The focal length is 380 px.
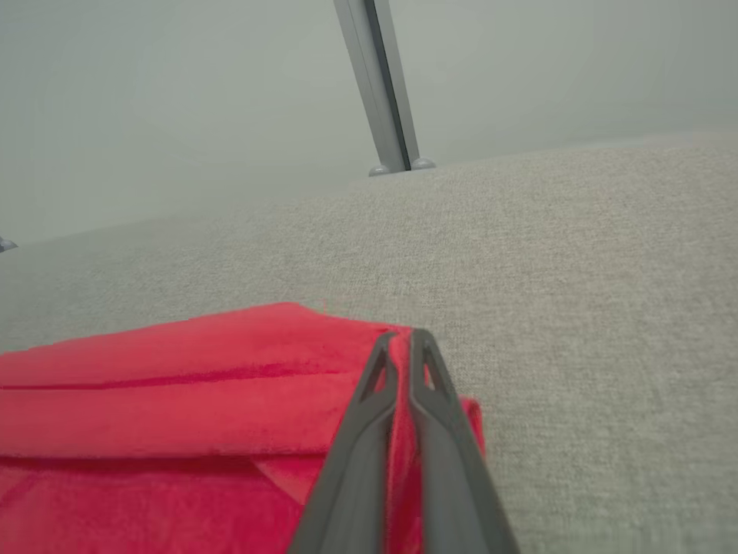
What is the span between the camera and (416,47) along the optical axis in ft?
1.75

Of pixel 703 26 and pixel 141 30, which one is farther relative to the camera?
pixel 141 30

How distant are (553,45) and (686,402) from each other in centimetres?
53.0

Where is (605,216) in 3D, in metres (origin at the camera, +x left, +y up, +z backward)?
(-0.121, 0.031, -0.187)

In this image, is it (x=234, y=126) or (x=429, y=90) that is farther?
(x=234, y=126)

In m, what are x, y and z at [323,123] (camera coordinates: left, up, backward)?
(0.073, 0.245, -0.632)

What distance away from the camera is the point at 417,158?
634 millimetres

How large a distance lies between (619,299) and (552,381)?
0.05m

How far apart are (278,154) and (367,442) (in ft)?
2.23

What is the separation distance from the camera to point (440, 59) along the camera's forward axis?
534 millimetres

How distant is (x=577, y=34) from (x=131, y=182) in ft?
2.65

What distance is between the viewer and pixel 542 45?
0.49 m

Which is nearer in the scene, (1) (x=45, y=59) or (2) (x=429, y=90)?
(2) (x=429, y=90)

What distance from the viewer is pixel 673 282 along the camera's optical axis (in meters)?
0.14

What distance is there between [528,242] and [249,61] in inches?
22.51

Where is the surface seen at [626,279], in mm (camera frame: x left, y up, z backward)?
(-107, -1, -149)

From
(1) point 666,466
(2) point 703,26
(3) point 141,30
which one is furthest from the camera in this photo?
(3) point 141,30

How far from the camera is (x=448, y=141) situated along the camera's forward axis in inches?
23.72

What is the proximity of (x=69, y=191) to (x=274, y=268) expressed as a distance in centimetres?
86.0

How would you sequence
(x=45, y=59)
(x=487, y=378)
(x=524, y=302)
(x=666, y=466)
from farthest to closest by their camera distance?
(x=45, y=59)
(x=524, y=302)
(x=487, y=378)
(x=666, y=466)

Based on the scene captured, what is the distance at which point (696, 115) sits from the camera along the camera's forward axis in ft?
1.61

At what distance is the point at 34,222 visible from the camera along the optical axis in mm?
928

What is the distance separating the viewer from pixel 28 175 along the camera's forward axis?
2.738ft
